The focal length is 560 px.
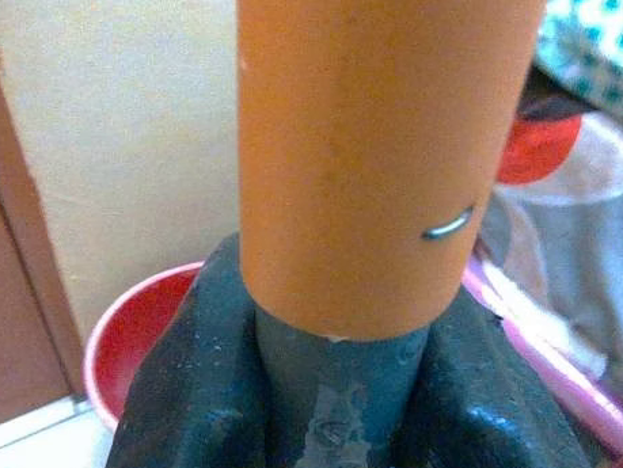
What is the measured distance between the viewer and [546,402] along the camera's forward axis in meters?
0.064

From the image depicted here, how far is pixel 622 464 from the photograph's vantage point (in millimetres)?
397

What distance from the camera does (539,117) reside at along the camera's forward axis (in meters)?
0.606

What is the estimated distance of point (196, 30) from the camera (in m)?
0.567

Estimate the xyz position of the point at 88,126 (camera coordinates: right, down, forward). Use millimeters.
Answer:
(-237, -114, 573)

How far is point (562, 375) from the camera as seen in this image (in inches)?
25.00

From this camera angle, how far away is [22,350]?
29.30 inches

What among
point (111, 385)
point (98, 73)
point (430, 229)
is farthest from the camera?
point (111, 385)

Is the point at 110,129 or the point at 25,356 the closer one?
the point at 110,129

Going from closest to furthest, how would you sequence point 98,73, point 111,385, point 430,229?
point 430,229
point 98,73
point 111,385

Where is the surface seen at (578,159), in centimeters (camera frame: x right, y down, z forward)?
(27.1, -7.6, 58.4)

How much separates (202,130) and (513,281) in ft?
1.357

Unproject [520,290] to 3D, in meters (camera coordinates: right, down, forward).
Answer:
(0.247, 0.068, 0.680)

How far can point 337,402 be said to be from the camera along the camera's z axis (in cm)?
6.5

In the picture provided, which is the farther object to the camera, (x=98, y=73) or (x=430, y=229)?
(x=98, y=73)

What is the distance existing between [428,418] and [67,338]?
31.57 inches

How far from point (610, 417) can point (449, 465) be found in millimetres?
640

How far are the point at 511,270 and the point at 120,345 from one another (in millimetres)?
492

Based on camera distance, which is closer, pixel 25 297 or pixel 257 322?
pixel 257 322

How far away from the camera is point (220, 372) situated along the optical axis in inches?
2.44

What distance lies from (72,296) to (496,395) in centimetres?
74.2

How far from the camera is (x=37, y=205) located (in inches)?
23.71

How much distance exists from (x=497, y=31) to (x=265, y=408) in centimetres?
4.9
